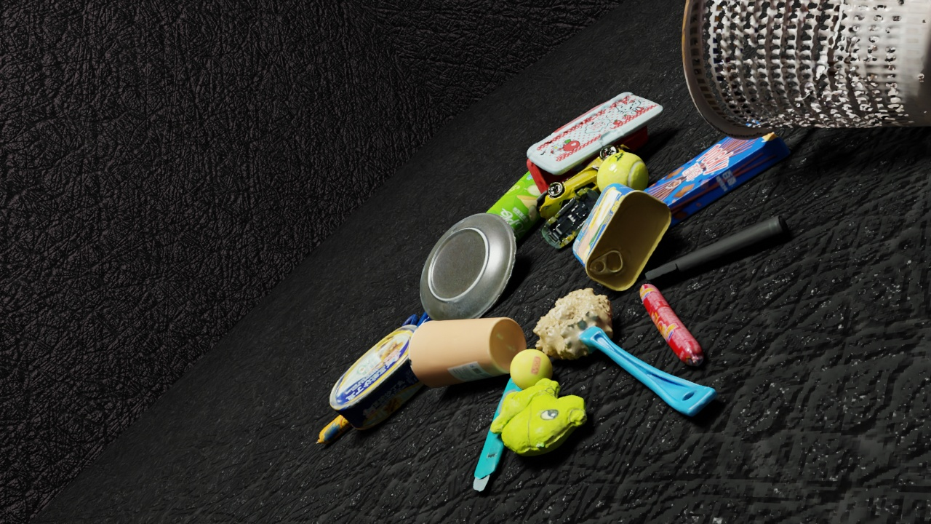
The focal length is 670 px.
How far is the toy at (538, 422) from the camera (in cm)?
56.8
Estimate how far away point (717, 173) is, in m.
0.726
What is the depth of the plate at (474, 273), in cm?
94.7
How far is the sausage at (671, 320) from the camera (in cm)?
56.7
